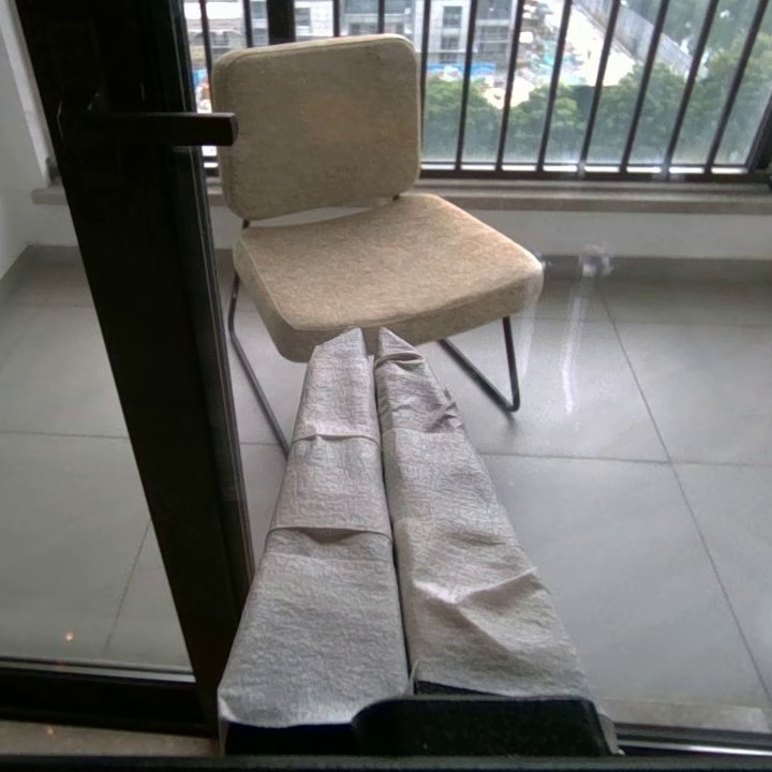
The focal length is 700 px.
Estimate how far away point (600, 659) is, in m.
1.247
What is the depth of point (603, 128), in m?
1.981
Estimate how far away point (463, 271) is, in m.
1.513
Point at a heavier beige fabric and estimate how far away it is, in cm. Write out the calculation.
Location: (321, 94)
Opposite edges: (310, 42), (327, 206)
Span in the image = √((327 - 310)² + (206 - 42)²) = 165 px
Physical span ≈ 37.4 cm
Depth = focal length · physical span / span in the image = 700 · 37.4 / 165 = 158.7 cm
